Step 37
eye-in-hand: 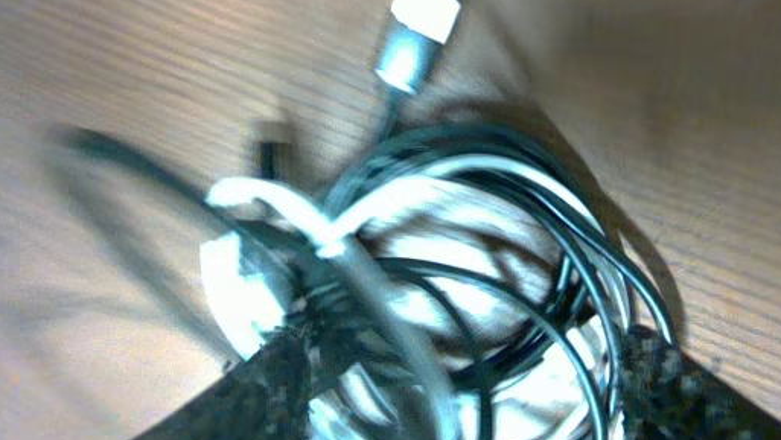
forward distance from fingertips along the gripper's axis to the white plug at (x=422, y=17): 7.6 centimeters
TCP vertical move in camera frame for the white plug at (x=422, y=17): up
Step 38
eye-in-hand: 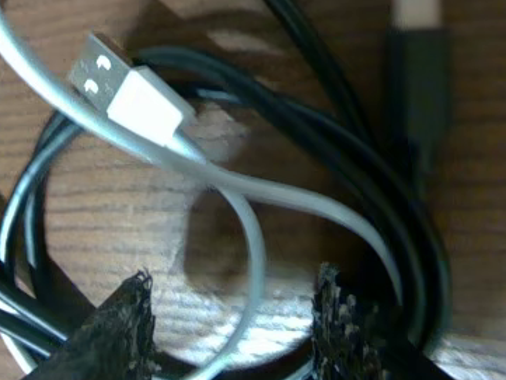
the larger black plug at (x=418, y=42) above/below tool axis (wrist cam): 5.5 centimeters up
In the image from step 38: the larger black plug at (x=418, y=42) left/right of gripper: right
